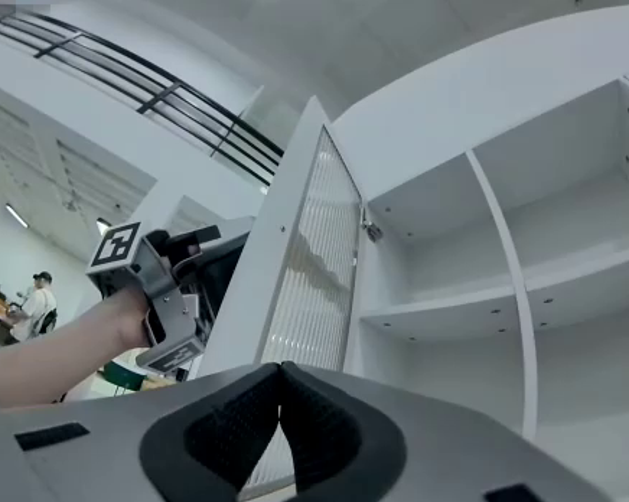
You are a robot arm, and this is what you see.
pixel 163,214 depth estimate: 1.3 metres
dist pixel 163,214 to pixel 235,232: 1.5 metres
camera range to pixel 195,113: 1.9 metres
point-to-point distance pixel 371,121–pixel 170,352: 1.8 metres
pixel 235,232 distance from lens: 0.2 metres
pixel 237,62 depth estimate: 2.7 metres
spatial distance pixel 195,113 to pixel 237,62: 1.7 metres
